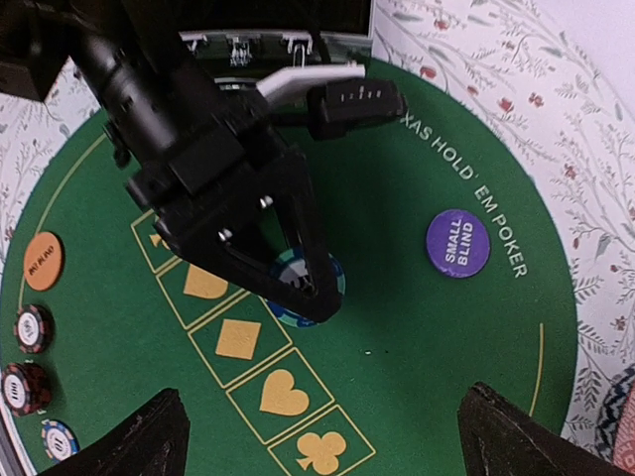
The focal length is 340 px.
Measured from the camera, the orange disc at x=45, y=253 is 0.214 metres away.
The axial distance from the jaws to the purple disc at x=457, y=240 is 0.128 metres.
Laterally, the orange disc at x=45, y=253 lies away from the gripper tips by 0.225 metres left.
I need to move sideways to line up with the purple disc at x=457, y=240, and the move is 0.091 metres right.
